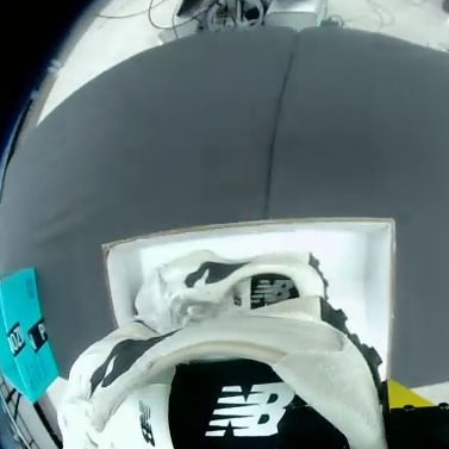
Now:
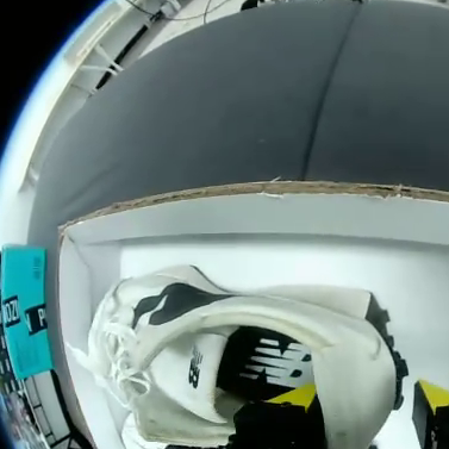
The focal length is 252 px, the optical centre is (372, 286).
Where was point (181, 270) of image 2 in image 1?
[200, 254]
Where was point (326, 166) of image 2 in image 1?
[279, 183]
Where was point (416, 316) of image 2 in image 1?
[333, 260]
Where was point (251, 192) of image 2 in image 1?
[264, 223]
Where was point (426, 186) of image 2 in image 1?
[336, 189]
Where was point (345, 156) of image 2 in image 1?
[290, 176]
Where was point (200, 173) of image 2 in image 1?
[198, 189]
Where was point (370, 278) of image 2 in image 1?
[308, 244]
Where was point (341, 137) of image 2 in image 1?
[286, 163]
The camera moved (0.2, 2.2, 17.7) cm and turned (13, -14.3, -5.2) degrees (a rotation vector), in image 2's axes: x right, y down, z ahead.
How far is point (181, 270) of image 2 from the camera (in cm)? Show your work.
In image 1: (200, 254)
Lens distortion: too large to triangulate
Depth by eye ≈ 16.5 cm
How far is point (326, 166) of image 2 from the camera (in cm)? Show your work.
In image 1: (279, 183)
Lens distortion: too large to triangulate
Depth by eye ≈ 18.3 cm
